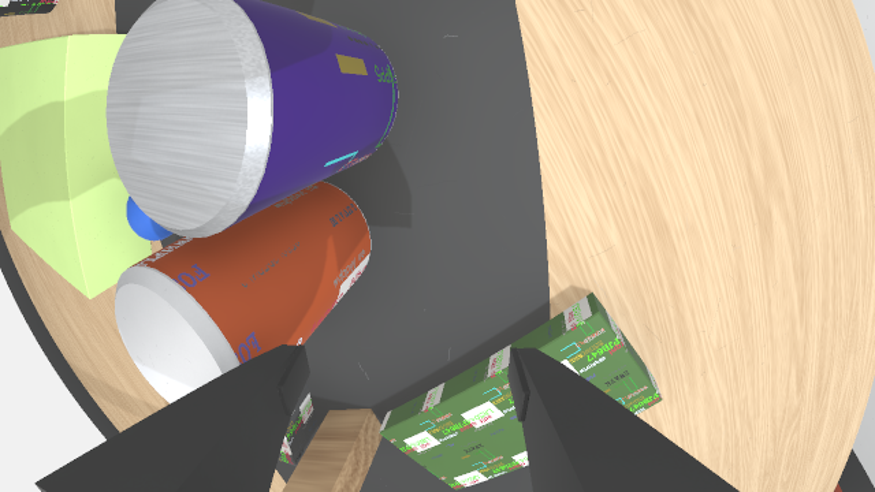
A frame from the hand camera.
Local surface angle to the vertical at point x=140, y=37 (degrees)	90
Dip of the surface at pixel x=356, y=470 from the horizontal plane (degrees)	90
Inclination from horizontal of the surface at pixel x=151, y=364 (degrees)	0
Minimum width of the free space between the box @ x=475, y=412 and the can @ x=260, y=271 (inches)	3
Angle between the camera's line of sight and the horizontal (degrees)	65
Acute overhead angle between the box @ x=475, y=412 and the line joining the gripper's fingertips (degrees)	43
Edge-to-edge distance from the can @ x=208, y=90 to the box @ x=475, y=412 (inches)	5
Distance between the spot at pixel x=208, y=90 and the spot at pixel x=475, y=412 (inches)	8
